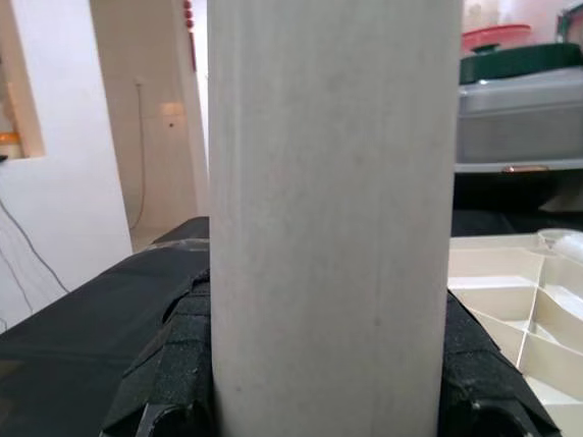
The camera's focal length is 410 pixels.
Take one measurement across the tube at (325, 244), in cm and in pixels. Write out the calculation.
Real size ≈ 3.5 cm
Endpoints: (211, 244), (448, 244)
Size in pixels = 448 - 211 = 237 px
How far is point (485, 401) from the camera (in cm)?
5.7
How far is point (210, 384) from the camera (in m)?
0.064
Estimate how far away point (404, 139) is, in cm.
5.6
